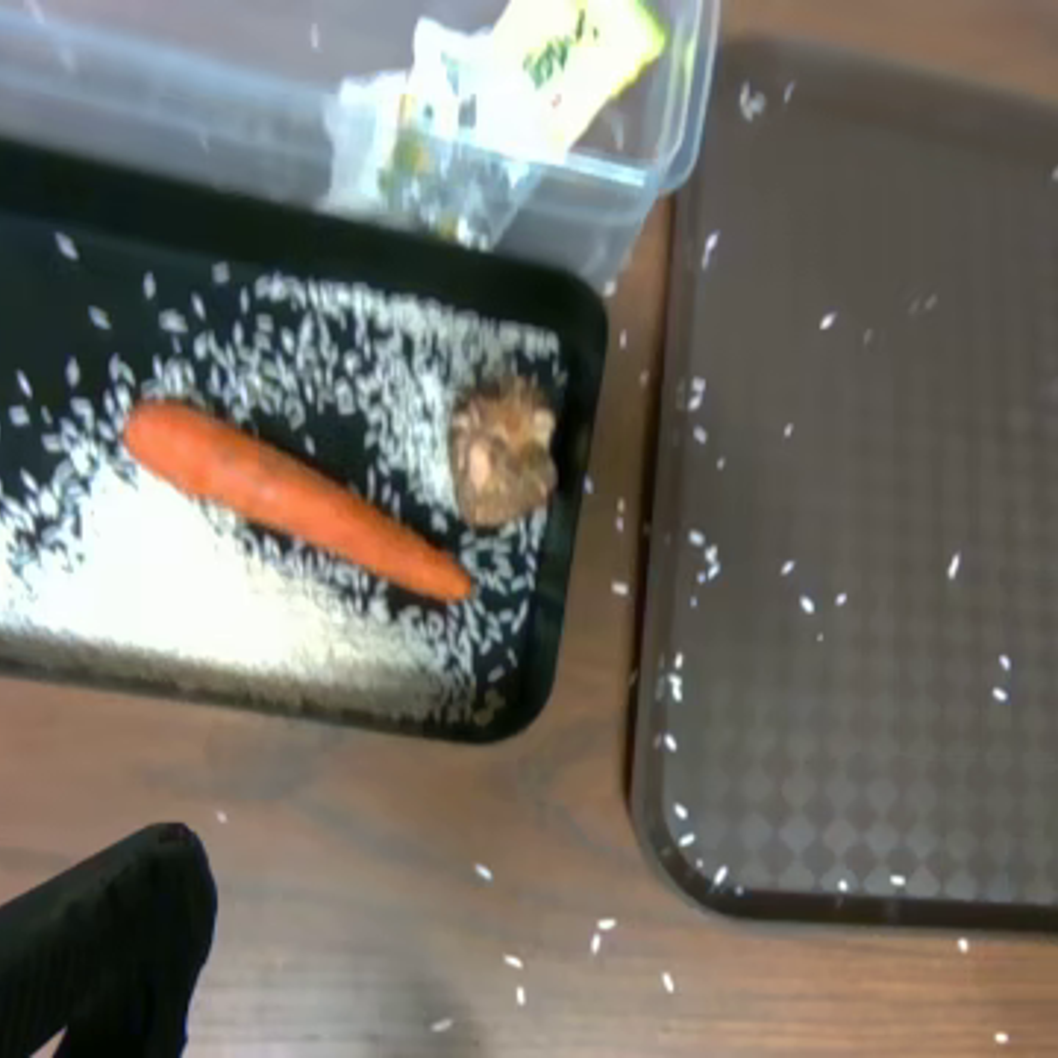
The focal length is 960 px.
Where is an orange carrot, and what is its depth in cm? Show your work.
Location: (204, 456)
Opposite edges: (127, 418), (469, 589)
Apparent size = √((469 − 127)² + (589 − 418)²) = 382 px
Physical size ≈ 13.5 cm
Depth = focal length × physical size ÷ apparent size = 960 × 13.5 ÷ 382 = 33.9 cm
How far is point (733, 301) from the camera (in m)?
0.43
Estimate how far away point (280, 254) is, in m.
0.38
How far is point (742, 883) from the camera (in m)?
0.36
